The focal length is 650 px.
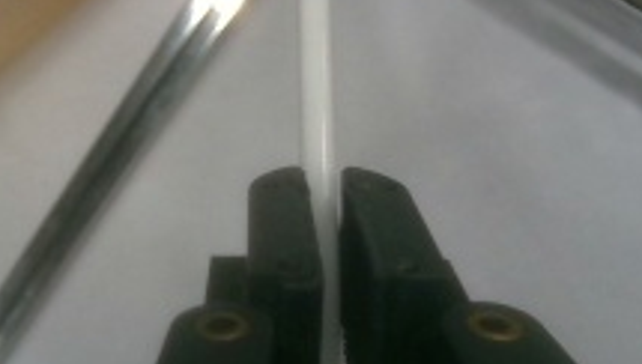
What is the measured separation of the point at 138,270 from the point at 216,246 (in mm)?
22

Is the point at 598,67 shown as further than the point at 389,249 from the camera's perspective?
Yes

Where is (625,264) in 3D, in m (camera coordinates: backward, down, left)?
(-0.174, 0.021, -0.078)

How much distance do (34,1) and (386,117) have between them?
4.00 inches

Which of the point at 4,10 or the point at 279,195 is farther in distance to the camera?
the point at 4,10

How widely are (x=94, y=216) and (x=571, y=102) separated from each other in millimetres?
133

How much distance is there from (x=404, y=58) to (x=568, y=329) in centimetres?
8.3

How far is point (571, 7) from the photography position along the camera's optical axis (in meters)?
0.18

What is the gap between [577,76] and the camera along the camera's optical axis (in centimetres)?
18.2

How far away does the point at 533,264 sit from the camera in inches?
6.85

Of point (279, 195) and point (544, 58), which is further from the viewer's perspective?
point (544, 58)

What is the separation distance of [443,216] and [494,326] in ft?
0.34

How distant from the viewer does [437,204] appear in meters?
0.18

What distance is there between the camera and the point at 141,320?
170mm

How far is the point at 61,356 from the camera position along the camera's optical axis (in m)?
0.17

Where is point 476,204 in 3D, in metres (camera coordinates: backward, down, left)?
(-0.176, 0.006, -0.041)

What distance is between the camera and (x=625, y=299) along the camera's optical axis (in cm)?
17.3

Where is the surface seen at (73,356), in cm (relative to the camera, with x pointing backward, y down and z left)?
(-16.8, 4.7, 6.6)

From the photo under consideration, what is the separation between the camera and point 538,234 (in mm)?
175

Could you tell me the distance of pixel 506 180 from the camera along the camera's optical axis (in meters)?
0.18
